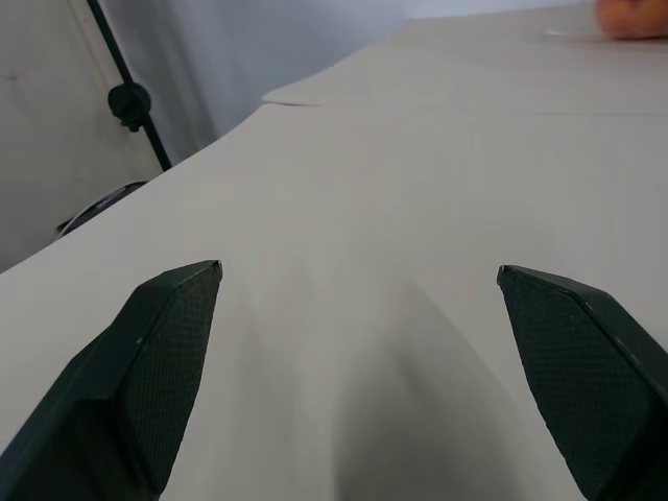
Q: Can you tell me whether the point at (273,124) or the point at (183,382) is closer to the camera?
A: I'd say the point at (183,382).
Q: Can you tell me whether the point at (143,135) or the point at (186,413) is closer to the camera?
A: I'd say the point at (186,413).
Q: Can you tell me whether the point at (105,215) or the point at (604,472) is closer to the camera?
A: I'd say the point at (604,472).
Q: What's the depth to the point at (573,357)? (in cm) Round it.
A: Roughly 7 cm from the viewpoint.
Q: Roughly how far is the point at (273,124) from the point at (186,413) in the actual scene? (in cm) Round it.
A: roughly 30 cm
